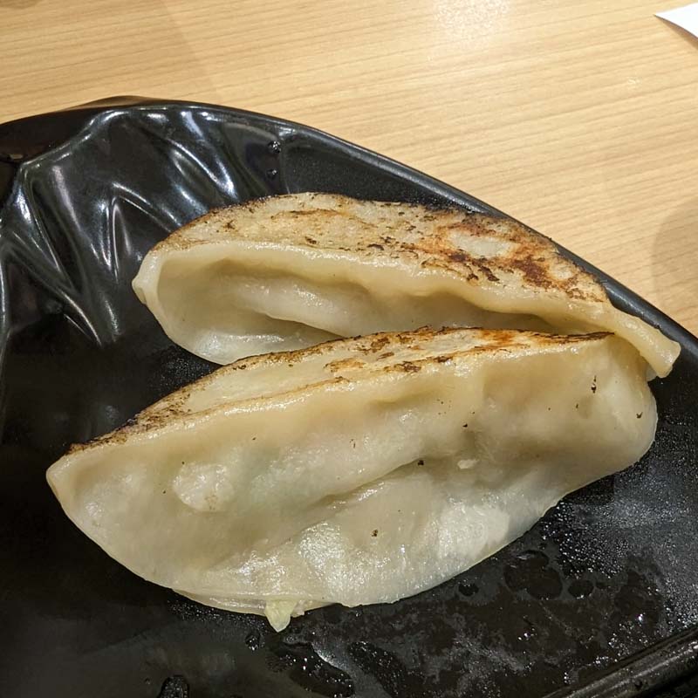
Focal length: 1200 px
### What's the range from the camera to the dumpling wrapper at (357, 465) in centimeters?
17.3 centimeters

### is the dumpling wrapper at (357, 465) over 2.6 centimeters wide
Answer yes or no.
Yes

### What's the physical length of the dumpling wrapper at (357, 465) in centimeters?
8.5 centimeters

